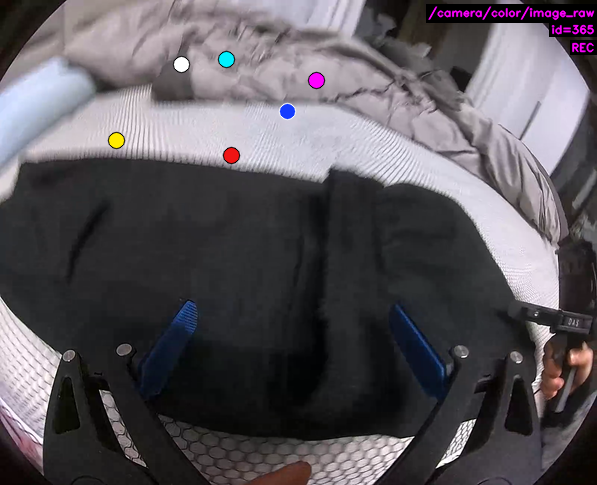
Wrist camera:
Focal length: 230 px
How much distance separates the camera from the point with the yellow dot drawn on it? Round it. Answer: 34 cm
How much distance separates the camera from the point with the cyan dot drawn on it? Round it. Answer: 50 cm
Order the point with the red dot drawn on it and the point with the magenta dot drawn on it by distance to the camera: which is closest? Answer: the point with the red dot drawn on it
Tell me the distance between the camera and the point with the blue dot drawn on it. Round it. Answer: 56 cm
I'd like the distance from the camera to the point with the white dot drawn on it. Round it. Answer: 44 cm
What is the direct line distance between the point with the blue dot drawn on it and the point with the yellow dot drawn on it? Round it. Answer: 44 cm
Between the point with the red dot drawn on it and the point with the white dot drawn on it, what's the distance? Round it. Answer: 40 cm
